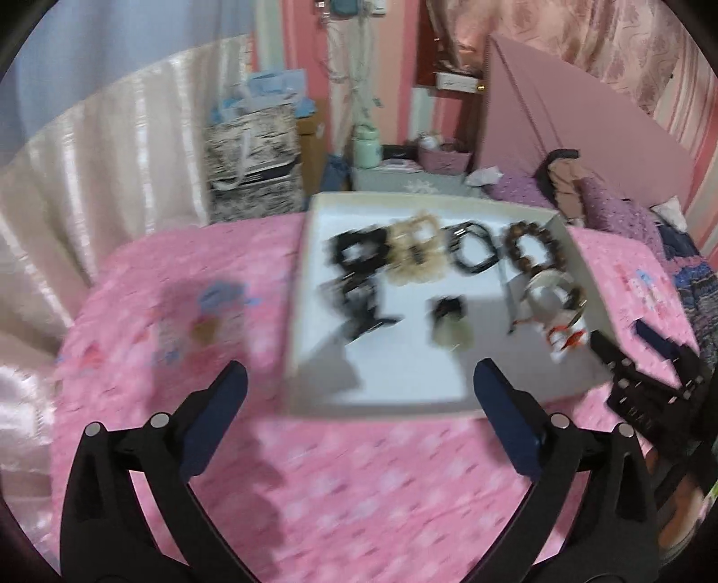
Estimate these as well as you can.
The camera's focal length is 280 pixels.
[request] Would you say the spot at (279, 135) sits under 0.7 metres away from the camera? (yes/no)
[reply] yes
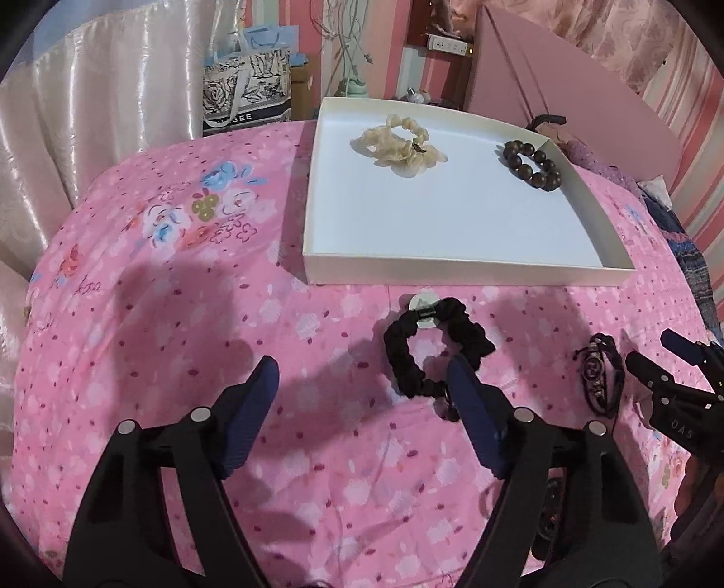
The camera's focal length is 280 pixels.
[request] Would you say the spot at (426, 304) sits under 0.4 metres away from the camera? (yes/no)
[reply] yes
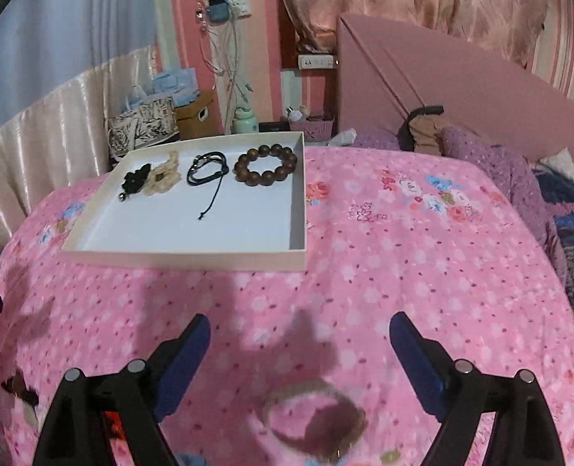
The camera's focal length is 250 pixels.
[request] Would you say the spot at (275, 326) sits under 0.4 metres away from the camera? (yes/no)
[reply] yes
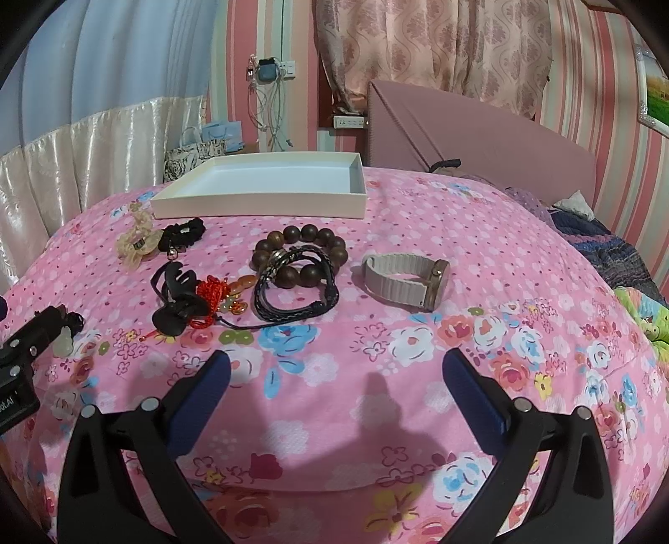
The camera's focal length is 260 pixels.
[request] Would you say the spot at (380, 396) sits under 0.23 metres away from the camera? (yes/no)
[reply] yes
